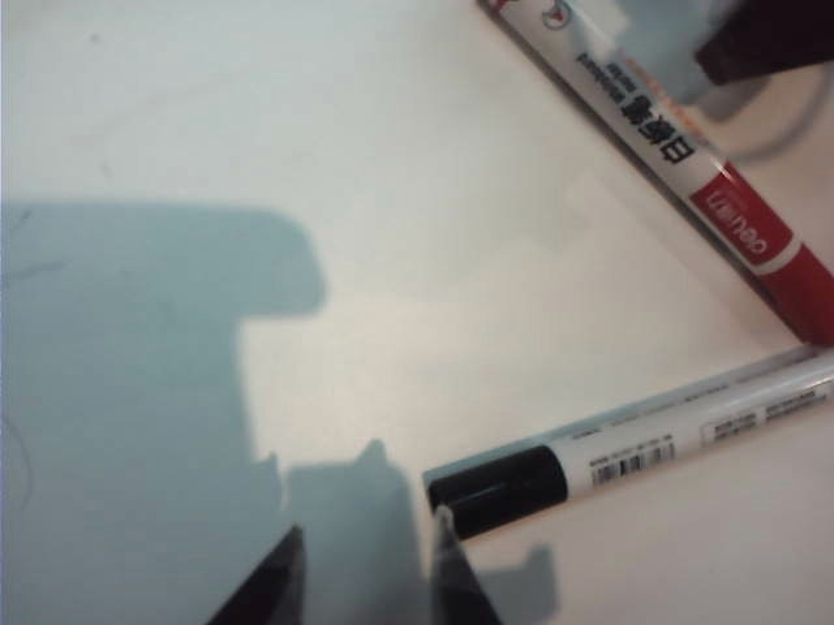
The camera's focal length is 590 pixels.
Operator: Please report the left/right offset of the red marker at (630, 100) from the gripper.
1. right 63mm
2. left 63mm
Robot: 1
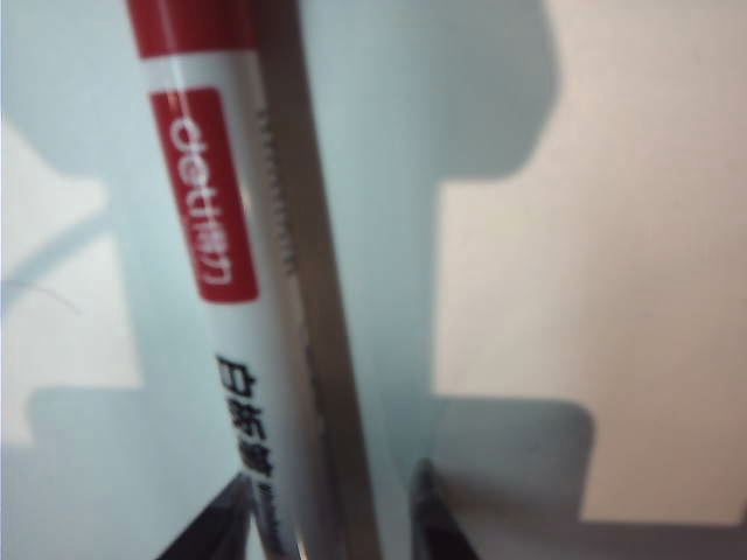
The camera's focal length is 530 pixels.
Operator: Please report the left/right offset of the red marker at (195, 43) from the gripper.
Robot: left 14mm
